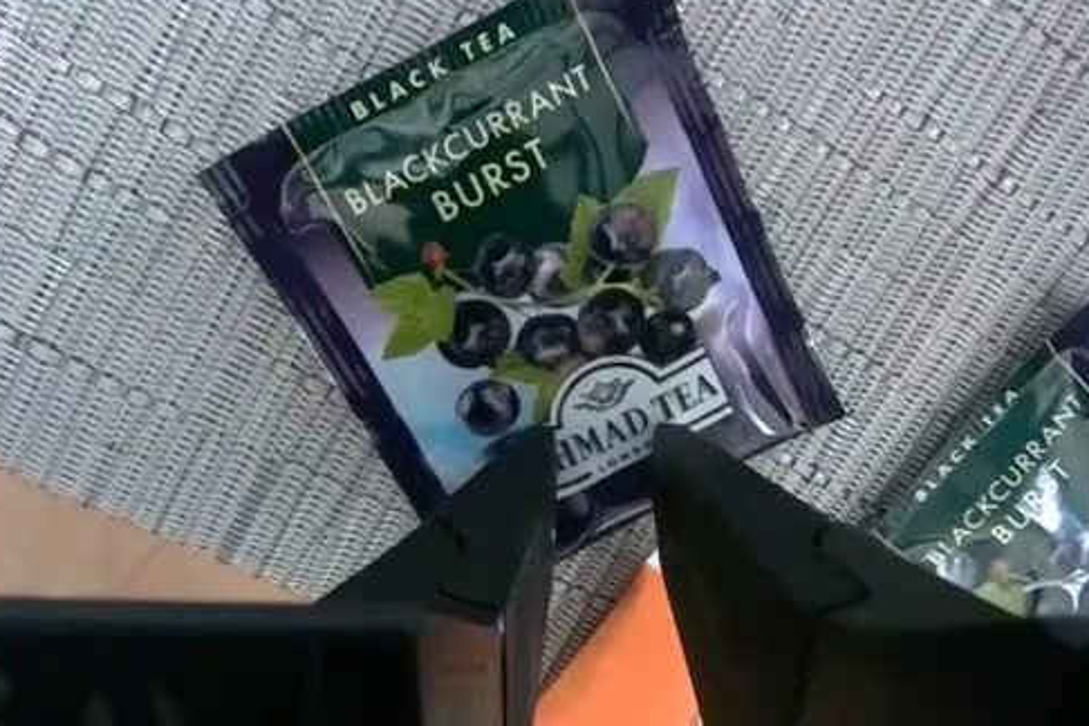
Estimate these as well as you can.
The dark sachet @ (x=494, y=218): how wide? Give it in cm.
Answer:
Roughly 6.9 centimetres.
